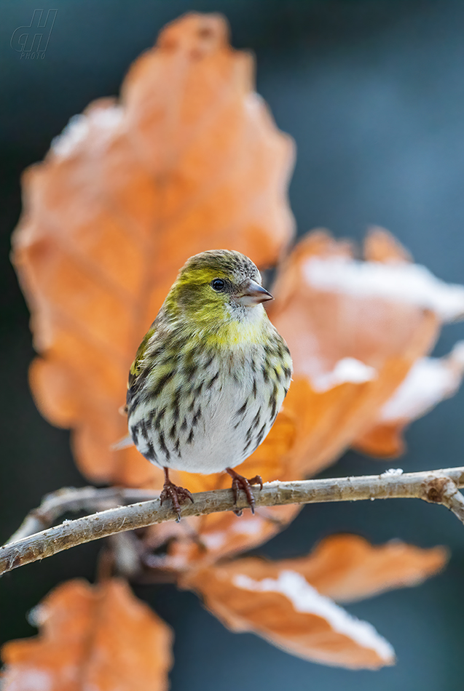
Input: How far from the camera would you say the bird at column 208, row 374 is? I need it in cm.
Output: Approx. 28.2 cm.
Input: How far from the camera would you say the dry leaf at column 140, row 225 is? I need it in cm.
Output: Approx. 34.2 cm.
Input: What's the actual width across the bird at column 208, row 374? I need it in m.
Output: Approx. 0.046 m.
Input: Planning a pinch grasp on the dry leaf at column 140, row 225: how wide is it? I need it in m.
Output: Approx. 0.094 m.
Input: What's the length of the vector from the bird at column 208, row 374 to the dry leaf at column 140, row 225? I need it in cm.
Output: Approx. 8.3 cm.
